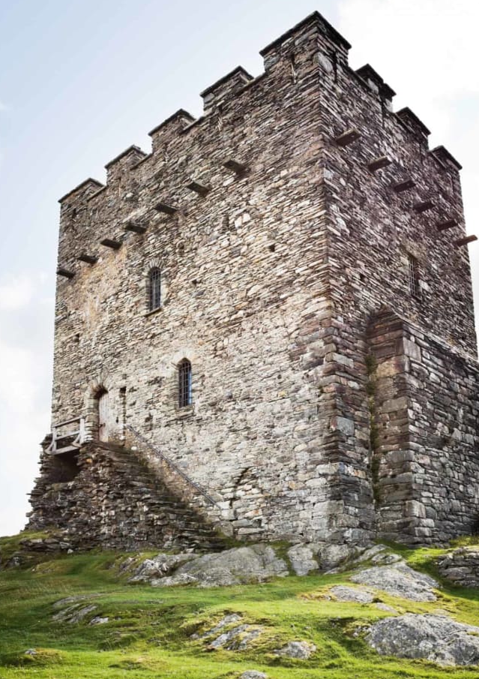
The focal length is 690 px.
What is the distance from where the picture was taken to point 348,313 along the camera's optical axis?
1517 centimetres

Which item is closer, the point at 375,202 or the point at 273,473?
the point at 273,473

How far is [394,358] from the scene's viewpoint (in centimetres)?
1504

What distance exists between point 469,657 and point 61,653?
15.6 ft

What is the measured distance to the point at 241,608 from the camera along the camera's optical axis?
9.50m

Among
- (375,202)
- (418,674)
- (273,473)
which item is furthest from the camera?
(375,202)

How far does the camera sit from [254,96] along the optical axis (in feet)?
58.9

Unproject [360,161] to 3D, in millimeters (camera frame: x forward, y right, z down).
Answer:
(17170, 3046, -4485)

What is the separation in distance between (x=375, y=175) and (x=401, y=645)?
41.0 feet

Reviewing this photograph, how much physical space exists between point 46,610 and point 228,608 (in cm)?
341

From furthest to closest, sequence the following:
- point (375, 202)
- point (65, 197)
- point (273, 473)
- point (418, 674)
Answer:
point (65, 197)
point (375, 202)
point (273, 473)
point (418, 674)

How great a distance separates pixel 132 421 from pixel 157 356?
1.98 m

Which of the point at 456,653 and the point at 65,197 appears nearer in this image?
the point at 456,653

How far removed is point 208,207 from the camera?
18497mm

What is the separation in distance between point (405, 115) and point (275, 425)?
35.9 feet

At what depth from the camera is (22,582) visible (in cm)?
1423

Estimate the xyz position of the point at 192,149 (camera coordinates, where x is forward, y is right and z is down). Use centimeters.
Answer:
(1974, -136, -548)

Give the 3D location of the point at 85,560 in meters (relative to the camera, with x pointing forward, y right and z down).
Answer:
(15.71, -3.46, 4.96)

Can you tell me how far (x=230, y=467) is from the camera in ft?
52.0

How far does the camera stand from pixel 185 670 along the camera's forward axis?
7.50 metres

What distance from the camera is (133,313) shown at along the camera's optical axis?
2018 centimetres

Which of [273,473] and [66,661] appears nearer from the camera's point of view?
[66,661]

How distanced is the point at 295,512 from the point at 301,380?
270cm
